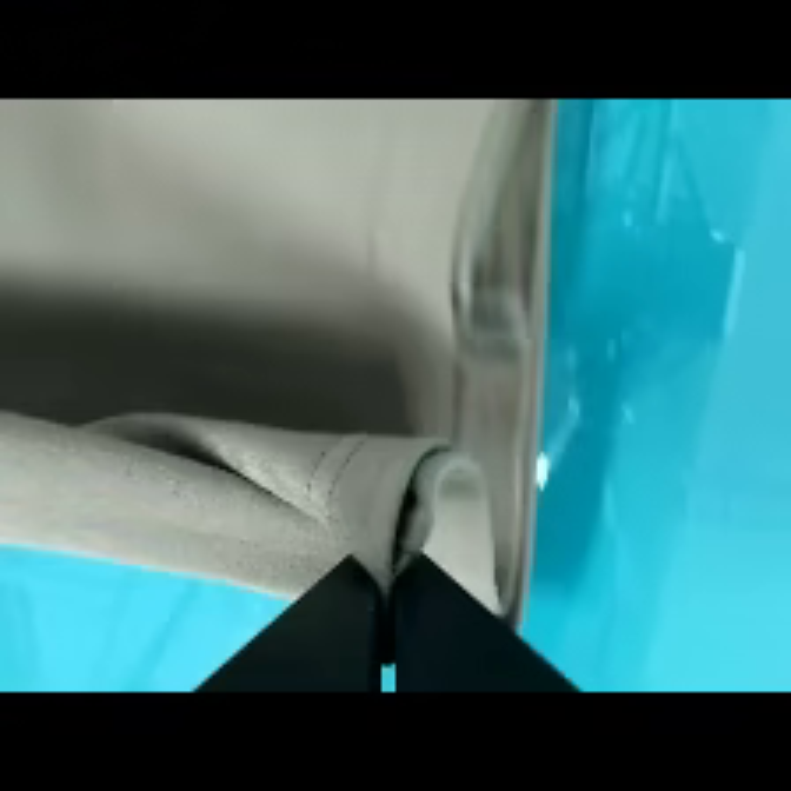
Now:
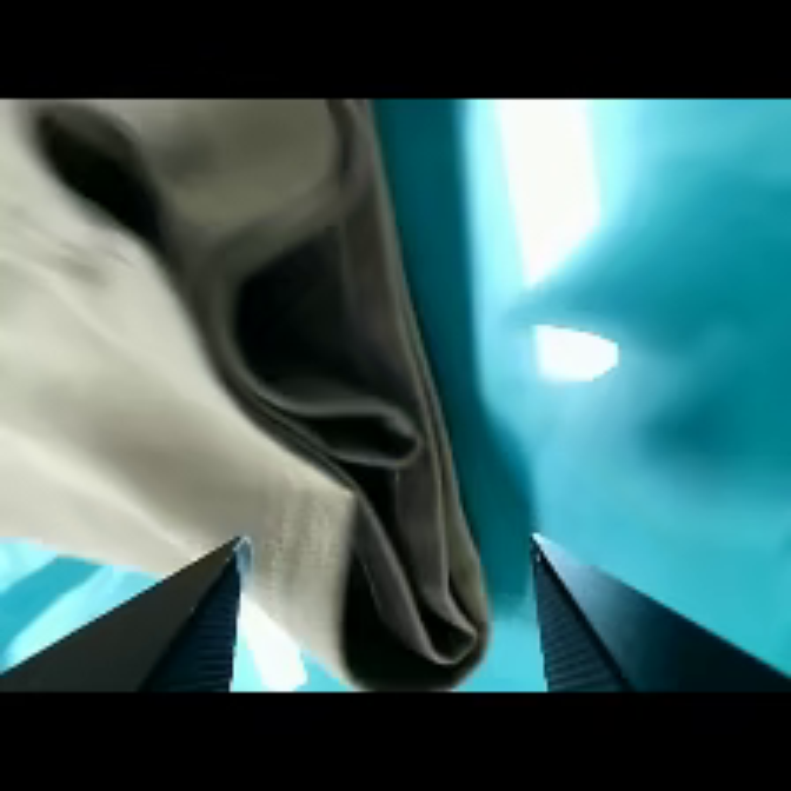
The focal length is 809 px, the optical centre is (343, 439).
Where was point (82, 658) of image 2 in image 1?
on the gripper
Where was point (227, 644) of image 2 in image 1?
on the gripper
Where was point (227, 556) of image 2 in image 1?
on the gripper
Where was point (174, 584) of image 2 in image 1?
on the gripper
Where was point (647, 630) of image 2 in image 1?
on the gripper
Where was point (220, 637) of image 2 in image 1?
on the gripper
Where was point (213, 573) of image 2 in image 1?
on the gripper
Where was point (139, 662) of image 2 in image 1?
on the gripper
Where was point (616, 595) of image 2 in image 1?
on the gripper
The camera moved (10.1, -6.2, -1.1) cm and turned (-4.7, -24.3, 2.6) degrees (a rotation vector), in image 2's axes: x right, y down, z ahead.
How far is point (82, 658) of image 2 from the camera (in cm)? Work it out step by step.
Same point in image 1: it moves with the camera, so can't triangulate
Depth ≈ 11.2 cm
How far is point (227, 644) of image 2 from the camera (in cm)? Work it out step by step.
Same point in image 1: it moves with the camera, so can't triangulate
Depth ≈ 15.6 cm
